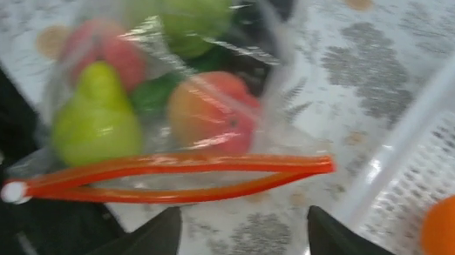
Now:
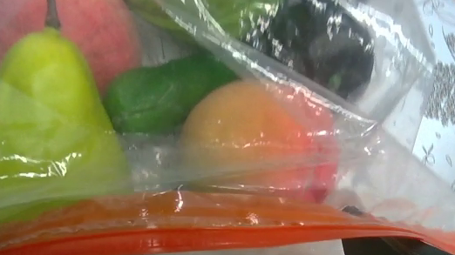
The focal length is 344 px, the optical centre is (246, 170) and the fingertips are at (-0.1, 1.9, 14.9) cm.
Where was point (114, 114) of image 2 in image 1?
[135, 106]
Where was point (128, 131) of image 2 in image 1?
[142, 114]
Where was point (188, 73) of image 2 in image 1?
[169, 82]
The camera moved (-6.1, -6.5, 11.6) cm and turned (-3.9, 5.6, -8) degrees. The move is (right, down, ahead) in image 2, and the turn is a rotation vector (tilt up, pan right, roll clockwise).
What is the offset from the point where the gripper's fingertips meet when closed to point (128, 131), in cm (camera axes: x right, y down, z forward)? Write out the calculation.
In image 1: (142, 114)
Lens distortion: small
Corrected for the turn = (142, 114) rotated by (3.9, -5.6, 8) degrees = (113, 70)
Parallax in y = 70 - 131 = -61 px
Pixels from centre = 70 - 170 = -100 px
Depth = (focal length * move down - pixels from centre * move ahead) / parallax = (344 * (-6.5) - (-100) * 11.6) / (-61) = (-2236 - (-1160)) / (-61) = -1076 / (-61) = 17.6 cm
Right of the camera = (x - centre x) * depth / focal length = (128 - 246) * 17.6 / 344 = -6.0 cm
Down from the camera = (y - centre y) * depth / focal length = (131 - 170) * 17.6 / 344 = -2.0 cm
Offset = (right, down, depth) - fingertips = (-6.0, -2.0, 17.6) - (-0.1, 1.9, 14.9) = (-5.9, -3.9, 2.7) cm
Would the fingertips close on that exact spot? no
